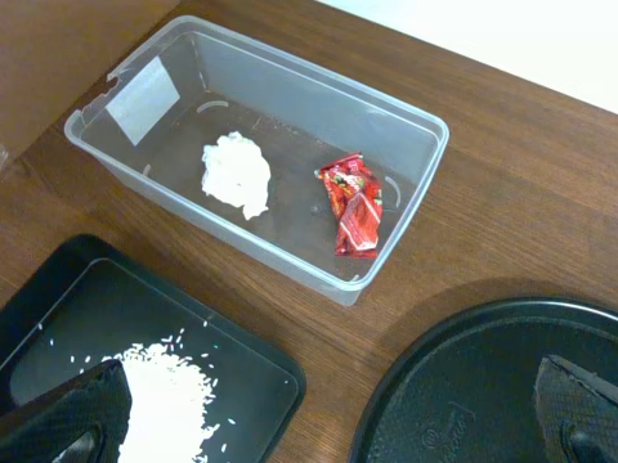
* **camera range to the point at column 309, row 272:** 32.1 centimetres
* **camera range to the point at column 422, row 133:** 39.0 centimetres
* **camera range to the point at column 536, row 73:** 50.8 centimetres
* **camera range to the point at column 415, row 97:** 51.7 centimetres
* **camera range to the point at column 71, row 166:** 49.6 centimetres
* **camera range to the point at column 480, row 297:** 40.1 centimetres
* **measured depth of the point at column 168, row 237:** 44.9 centimetres
* **spatial distance the point at column 536, row 73 to the point at column 415, row 97:** 15.7 centimetres
